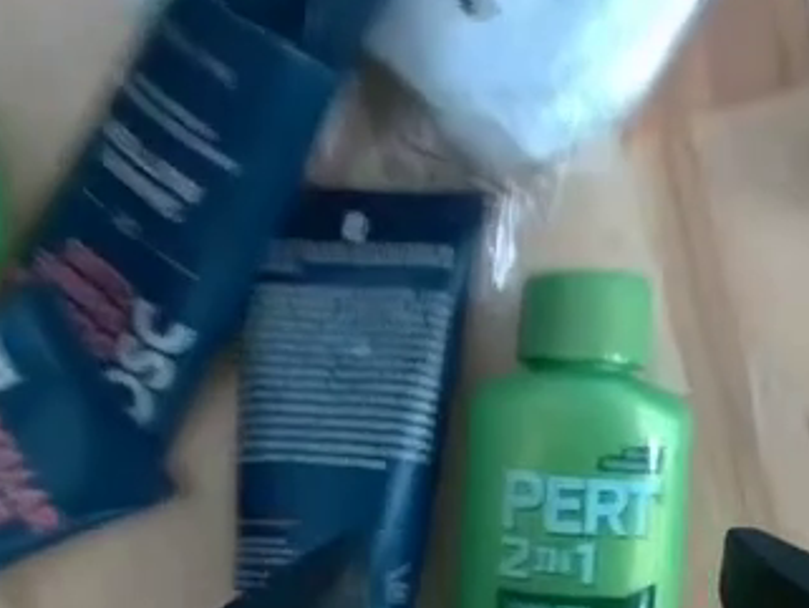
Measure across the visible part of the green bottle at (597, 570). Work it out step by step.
Actual size ~ 3.6 cm
Edge pixels: (459, 561), (678, 576)
Size in pixels = sqrt((678 - 459)**2 + (576 - 561)**2) = 220 px
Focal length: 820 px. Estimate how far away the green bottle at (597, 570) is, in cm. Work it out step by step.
Distance = focal length * actual size / size in pixels = 820 * 3.6 / 220 = 13.4 cm
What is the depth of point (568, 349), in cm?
13.2
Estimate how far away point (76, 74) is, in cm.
15.8
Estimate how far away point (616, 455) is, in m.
0.130
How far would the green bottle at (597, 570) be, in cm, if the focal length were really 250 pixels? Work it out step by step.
Distance = focal length * actual size / size in pixels = 250 * 3.6 / 220 = 4.1 cm
